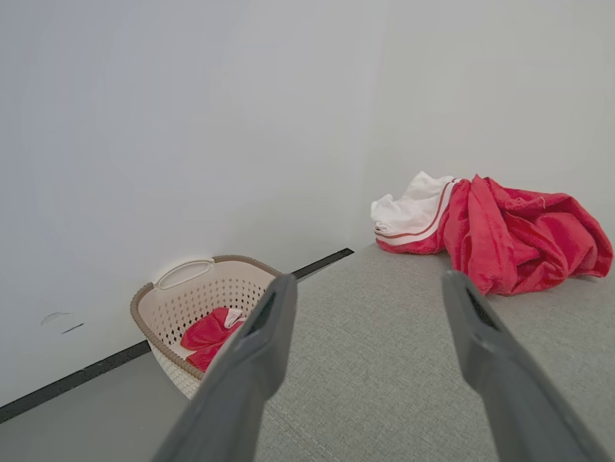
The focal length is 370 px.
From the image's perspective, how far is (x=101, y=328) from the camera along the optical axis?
0.636m

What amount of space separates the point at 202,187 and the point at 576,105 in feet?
2.134

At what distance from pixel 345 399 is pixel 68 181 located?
18.21 inches

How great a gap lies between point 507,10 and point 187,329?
82.1 centimetres

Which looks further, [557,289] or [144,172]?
[144,172]

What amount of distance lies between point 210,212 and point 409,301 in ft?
1.498

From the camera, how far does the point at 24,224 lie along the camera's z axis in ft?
1.679

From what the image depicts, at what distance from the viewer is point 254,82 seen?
0.645 meters

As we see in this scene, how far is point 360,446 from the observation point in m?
0.241

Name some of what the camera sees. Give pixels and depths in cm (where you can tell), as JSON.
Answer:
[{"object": "basket", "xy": [194, 292], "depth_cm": 73.4}, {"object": "garment", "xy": [508, 232]}]

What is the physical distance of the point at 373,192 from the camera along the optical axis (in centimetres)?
91.6

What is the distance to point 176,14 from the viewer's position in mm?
524

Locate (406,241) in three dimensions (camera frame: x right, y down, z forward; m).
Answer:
(0.116, 0.012, 0.422)

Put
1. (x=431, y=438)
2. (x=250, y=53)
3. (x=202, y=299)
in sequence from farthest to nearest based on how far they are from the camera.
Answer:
1. (x=202, y=299)
2. (x=250, y=53)
3. (x=431, y=438)

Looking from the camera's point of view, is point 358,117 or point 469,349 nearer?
point 469,349

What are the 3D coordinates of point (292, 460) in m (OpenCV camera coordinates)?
(-0.009, 0.148, 0.241)

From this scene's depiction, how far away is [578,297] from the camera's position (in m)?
0.339

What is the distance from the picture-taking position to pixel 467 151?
703 millimetres
